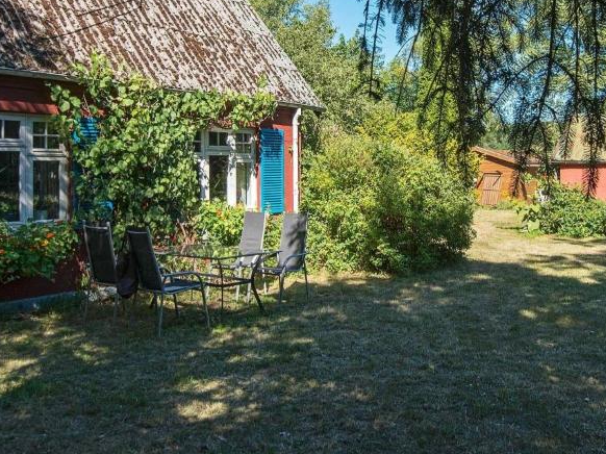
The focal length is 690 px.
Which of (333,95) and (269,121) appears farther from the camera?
(333,95)

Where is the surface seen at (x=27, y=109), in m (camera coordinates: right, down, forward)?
(-3.42, -1.48, 8.83)

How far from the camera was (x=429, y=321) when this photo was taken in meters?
8.04

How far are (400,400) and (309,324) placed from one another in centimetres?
265

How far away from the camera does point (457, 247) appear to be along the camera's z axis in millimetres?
12441

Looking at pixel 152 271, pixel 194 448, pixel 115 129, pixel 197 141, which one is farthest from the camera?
pixel 197 141

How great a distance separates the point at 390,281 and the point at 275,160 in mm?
3180

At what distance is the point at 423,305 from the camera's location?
898 cm

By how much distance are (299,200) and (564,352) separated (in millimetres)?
7042

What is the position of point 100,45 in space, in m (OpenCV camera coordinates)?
(-2.90, -2.62, 10.01)

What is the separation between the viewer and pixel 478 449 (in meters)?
4.41

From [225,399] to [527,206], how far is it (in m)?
16.0

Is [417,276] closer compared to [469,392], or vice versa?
[469,392]

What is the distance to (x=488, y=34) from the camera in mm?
3526

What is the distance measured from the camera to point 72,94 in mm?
9229

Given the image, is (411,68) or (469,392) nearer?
(411,68)

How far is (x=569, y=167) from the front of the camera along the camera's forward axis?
11.4 feet

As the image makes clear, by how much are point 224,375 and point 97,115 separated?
186 inches

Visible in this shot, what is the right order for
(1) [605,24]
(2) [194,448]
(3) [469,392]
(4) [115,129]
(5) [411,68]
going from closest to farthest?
(1) [605,24], (5) [411,68], (2) [194,448], (3) [469,392], (4) [115,129]

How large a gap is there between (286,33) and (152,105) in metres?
16.9

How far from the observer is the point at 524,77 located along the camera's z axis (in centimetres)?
335

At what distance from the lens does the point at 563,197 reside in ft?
60.7

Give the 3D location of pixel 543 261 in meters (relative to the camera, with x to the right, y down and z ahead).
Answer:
(4.71, 0.69, 13.23)
